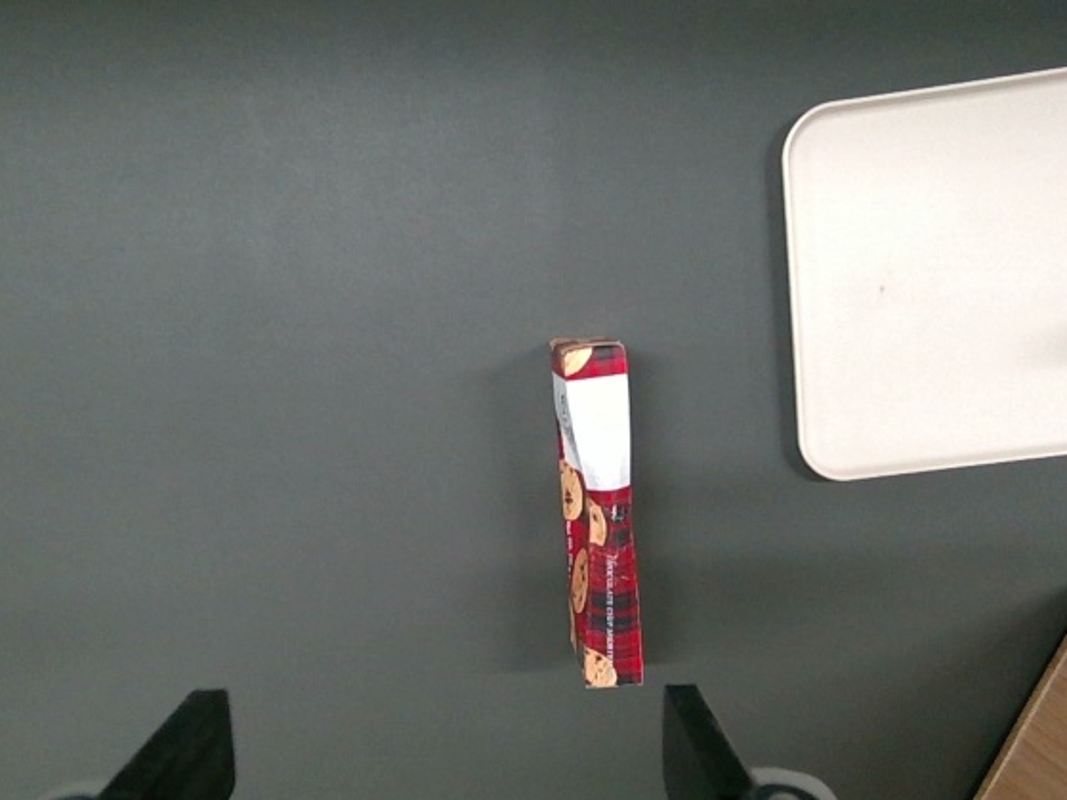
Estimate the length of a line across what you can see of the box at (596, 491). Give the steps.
Real span ≈ 23.6 cm
Edge pixels: (588, 339), (607, 686)
Span in pixels = √((607 − 588)² + (686 − 339)²) = 348 px
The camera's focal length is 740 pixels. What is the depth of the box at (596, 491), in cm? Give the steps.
Distance = focal length × real span ÷ span in pixels = 740 × 23.6 ÷ 348 = 50.2 cm
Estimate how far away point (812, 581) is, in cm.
57.6
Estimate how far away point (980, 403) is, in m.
0.543
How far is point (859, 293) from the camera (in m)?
0.531
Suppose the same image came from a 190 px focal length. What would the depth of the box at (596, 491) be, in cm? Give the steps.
Distance = focal length × real span ÷ span in pixels = 190 × 23.6 ÷ 348 = 12.9 cm
